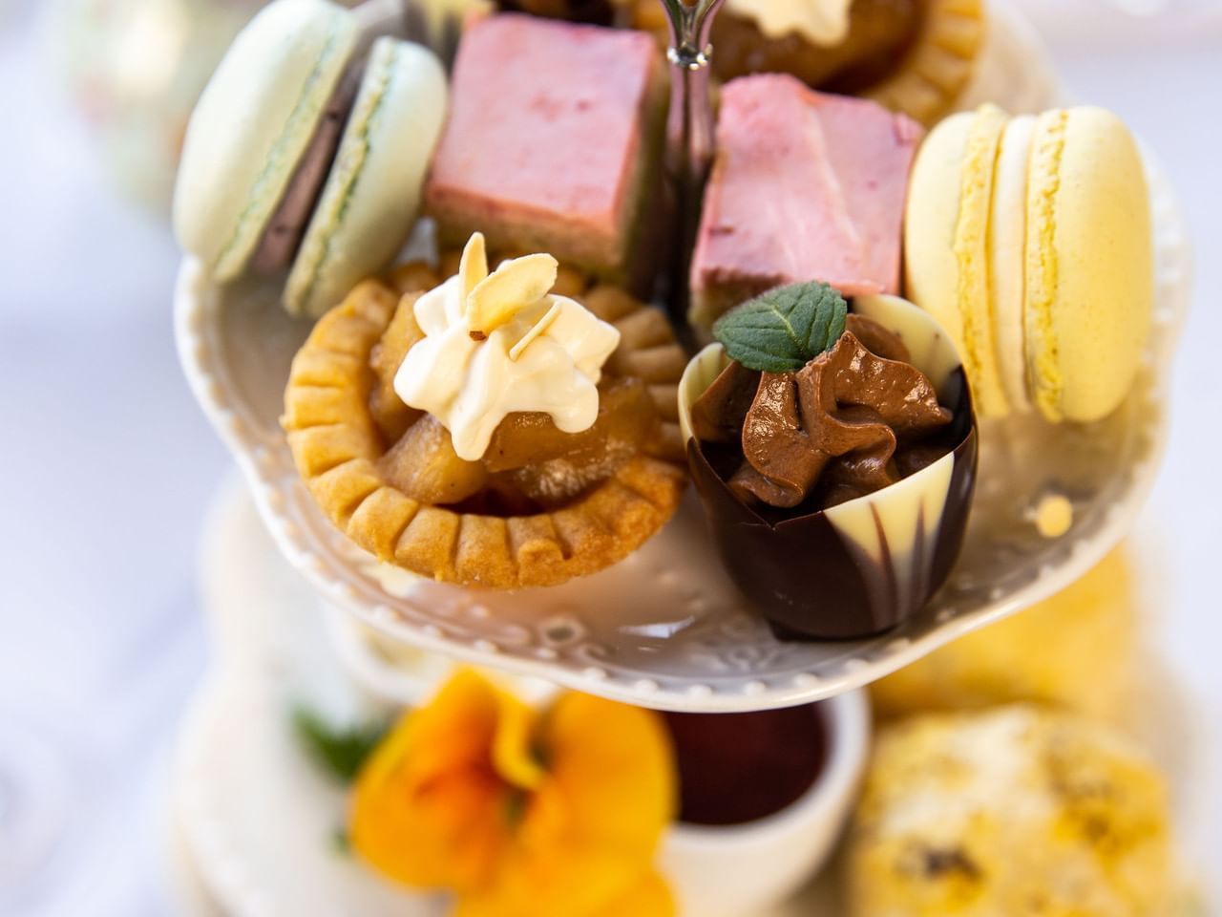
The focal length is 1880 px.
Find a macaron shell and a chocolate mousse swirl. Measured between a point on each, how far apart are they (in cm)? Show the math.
Macaron shell: pixel (1086, 265), depth ≈ 27.1 cm
Chocolate mousse swirl: pixel (824, 422), depth ≈ 26.1 cm
Gap in the image plane ≈ 4.5 cm
Depth gap = 27.1 − 26.1 = 1.0 cm
Straight-line distance = √(gap in the image plane² + depth gap²) = √(4.5² + 1.0²) = 4.6 cm
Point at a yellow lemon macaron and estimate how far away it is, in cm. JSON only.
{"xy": [1034, 257], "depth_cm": 27.2}
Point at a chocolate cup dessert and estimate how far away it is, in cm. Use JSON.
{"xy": [860, 531], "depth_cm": 26.1}
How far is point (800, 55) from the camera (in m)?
0.33
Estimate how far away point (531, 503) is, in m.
0.28
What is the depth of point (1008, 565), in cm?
29.2
